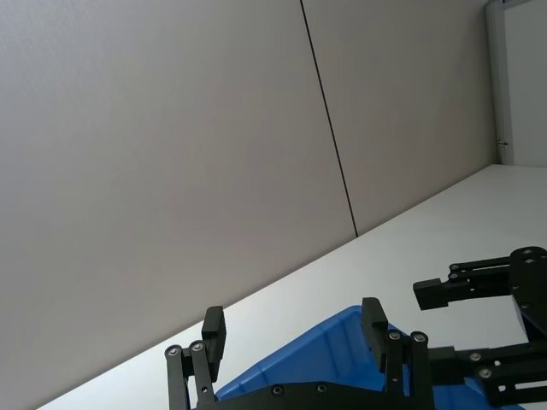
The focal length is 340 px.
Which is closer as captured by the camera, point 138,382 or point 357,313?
point 357,313

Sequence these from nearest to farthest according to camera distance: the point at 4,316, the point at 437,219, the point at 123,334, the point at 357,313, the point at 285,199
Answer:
the point at 357,313 → the point at 4,316 → the point at 123,334 → the point at 285,199 → the point at 437,219

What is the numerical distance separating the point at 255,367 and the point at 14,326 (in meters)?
0.32

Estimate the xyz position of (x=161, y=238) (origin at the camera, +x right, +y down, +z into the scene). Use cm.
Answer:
(-16.2, 5.6, 48.4)

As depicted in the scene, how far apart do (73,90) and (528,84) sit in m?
0.80

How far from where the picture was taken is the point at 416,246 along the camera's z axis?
56.2 cm

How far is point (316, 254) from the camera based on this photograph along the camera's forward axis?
24.41 inches

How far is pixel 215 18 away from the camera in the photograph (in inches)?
18.88

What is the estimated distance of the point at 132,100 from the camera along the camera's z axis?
446mm

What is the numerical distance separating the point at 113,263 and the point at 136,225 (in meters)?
0.06

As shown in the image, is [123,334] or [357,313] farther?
[123,334]

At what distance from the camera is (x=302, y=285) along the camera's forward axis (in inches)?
21.52

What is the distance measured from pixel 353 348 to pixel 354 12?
0.53 m

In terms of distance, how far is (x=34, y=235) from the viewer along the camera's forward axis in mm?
411

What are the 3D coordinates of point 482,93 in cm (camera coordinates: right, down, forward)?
(46.0, -23.6, 73.9)

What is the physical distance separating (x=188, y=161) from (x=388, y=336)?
39.8 centimetres

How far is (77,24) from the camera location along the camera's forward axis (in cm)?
40.7

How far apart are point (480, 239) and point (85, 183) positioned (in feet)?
1.92

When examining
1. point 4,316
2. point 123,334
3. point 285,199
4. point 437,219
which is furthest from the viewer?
point 437,219

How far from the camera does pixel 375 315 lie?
16.6cm

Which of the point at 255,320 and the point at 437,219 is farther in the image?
the point at 437,219

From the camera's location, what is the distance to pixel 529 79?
66.2 cm

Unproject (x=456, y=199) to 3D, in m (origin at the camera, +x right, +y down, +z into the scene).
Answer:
(0.369, -0.001, 0.680)
